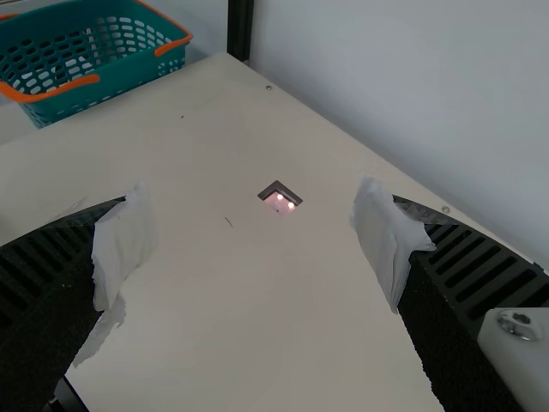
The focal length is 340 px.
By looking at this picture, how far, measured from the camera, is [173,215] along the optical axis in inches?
20.98

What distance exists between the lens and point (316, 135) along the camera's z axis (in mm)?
673

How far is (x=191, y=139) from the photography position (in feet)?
2.06

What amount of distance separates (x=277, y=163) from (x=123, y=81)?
35.4cm

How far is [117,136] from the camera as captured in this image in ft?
2.01

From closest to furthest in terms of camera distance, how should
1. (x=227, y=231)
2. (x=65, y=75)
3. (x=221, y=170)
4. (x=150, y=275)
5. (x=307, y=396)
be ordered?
(x=307, y=396), (x=150, y=275), (x=227, y=231), (x=221, y=170), (x=65, y=75)

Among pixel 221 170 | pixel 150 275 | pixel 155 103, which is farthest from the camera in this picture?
pixel 155 103

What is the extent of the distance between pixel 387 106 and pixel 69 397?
2.175 feet

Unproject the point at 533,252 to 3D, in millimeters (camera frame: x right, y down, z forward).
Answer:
(459, 84, 593)

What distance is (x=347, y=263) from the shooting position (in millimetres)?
519

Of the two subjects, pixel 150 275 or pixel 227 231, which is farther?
pixel 227 231

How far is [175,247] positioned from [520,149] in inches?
21.93

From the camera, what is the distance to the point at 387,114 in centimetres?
65.2

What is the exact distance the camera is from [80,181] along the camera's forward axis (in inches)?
21.58

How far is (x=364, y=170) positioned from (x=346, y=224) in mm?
130

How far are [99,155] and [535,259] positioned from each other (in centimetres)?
79.8

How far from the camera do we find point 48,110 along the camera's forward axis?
596 mm

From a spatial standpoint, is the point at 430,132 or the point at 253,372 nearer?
the point at 253,372

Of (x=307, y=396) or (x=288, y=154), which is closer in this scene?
(x=307, y=396)

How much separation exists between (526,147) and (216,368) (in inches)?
21.96

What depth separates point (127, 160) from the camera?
0.58m

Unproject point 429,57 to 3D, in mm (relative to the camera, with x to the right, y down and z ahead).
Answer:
(252, -242, 546)

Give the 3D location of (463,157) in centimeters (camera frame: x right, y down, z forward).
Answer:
(33.5, -8.6, 59.3)
